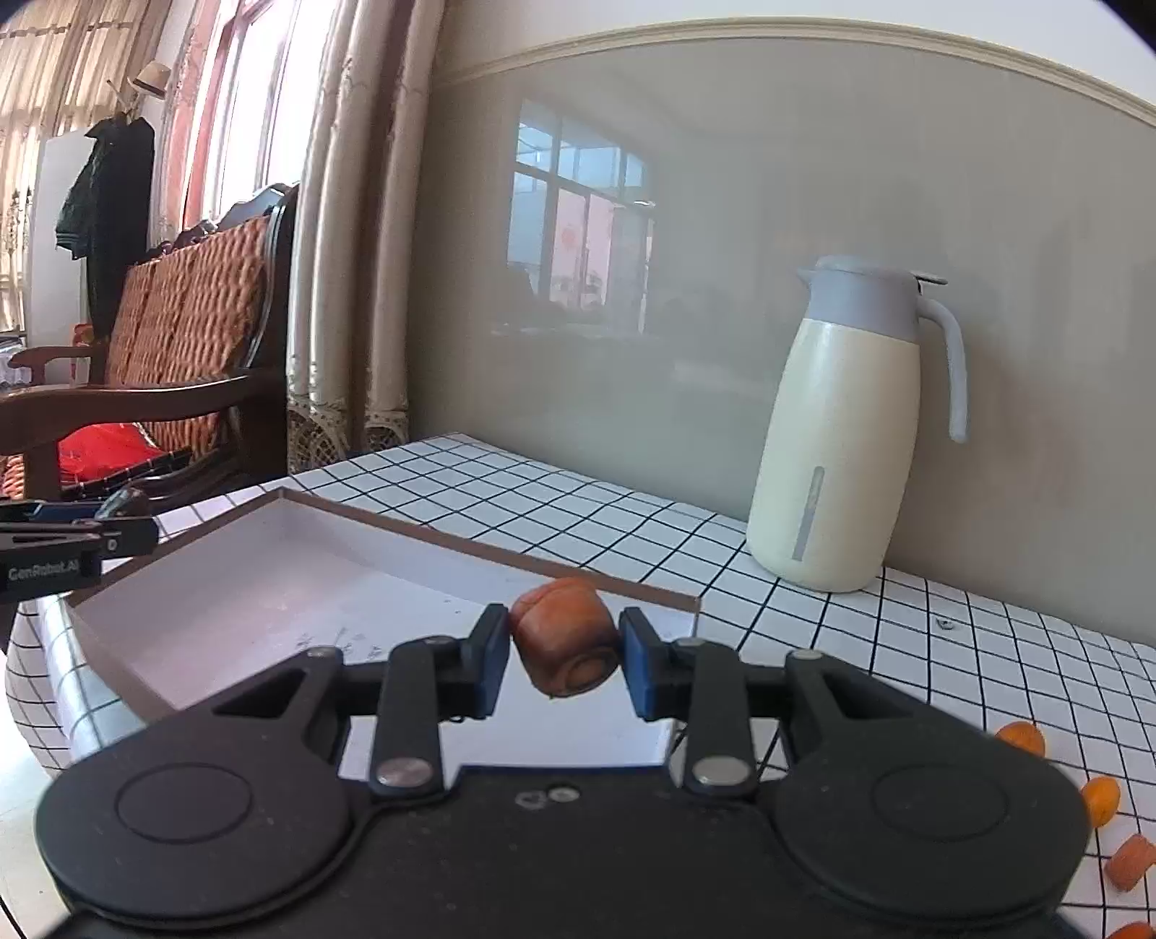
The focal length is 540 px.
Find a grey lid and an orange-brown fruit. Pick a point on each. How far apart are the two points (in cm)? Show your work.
Grey lid: at (863, 301), depth ≈ 35.2 cm
Orange-brown fruit: at (568, 643), depth ≈ 12.6 cm
Offset in the image plane ≈ 29.3 cm
Depth offset = 35.2 - 12.6 = 22.6 cm
Total distance = √(offset in the image plane² + depth offset²) = √(29.3² + 22.6²) = 37.0 cm
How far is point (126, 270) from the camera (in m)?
1.507
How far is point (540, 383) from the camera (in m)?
0.675
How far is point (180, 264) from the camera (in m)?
1.058
